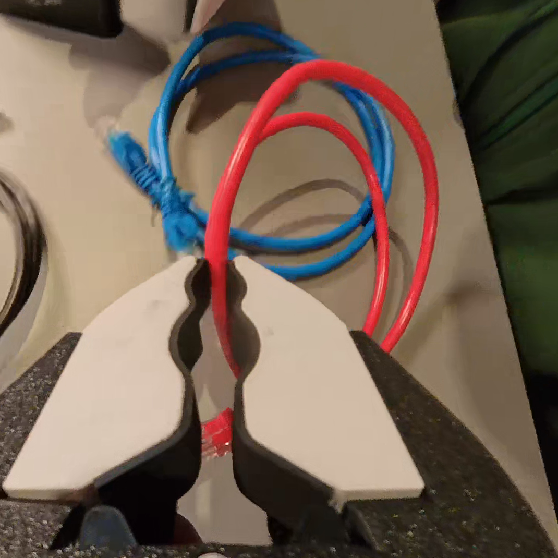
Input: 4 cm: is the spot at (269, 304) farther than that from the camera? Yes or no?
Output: yes
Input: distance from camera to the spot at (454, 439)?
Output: about 7.6 cm
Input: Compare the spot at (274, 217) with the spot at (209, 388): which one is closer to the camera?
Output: the spot at (209, 388)
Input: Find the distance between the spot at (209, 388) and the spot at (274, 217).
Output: about 10.0 cm
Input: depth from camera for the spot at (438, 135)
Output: about 29.2 cm
